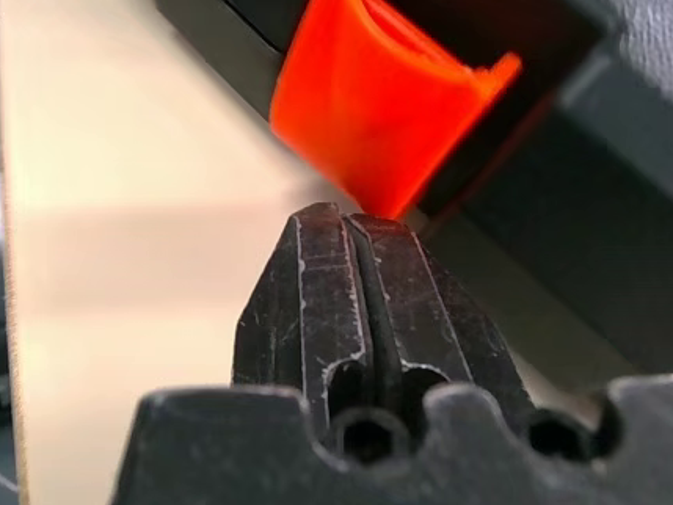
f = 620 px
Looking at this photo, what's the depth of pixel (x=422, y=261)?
~3.1 in

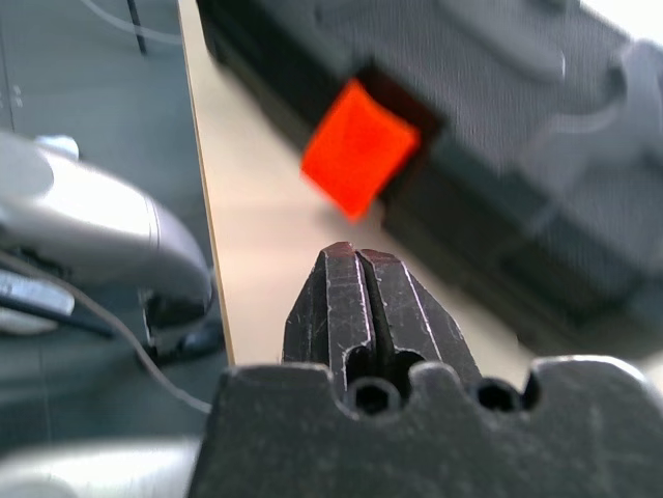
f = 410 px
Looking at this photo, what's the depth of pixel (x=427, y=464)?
~1.7 in

